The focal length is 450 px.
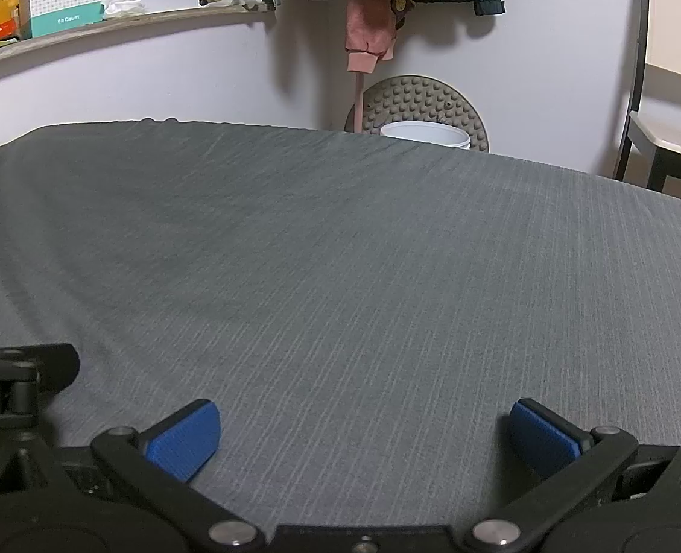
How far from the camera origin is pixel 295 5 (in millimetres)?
1153

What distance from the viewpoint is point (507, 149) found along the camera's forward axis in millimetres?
1353

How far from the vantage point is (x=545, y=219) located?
0.835 feet

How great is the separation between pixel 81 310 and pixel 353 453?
15.0 centimetres

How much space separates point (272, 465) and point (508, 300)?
12.4 centimetres

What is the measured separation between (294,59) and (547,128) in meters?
0.82

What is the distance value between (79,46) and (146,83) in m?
0.20

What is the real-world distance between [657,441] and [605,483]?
0.271 feet

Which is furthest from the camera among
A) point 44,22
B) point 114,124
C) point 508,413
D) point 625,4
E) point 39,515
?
point 625,4

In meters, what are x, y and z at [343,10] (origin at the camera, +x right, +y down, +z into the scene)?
(-0.001, -0.847, 1.245)

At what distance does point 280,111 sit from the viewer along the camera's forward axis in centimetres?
128.8

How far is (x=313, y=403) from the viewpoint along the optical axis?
0.15m

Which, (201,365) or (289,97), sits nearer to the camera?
(201,365)

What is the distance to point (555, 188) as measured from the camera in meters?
0.30

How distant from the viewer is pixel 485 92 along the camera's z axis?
1.28m

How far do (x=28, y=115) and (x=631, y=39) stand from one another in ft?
4.96

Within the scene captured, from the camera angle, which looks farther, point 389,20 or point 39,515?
point 389,20

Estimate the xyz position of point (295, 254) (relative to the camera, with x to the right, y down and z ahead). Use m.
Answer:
(-0.023, -0.011, 0.226)

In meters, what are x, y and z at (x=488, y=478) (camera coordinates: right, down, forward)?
(0.044, 0.061, 0.120)

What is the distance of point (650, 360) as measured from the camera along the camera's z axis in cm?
15.2

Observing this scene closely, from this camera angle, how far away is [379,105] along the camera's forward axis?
1372mm

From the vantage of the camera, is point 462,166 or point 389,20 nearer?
point 462,166

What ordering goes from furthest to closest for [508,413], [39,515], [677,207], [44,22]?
[44,22]
[677,207]
[508,413]
[39,515]
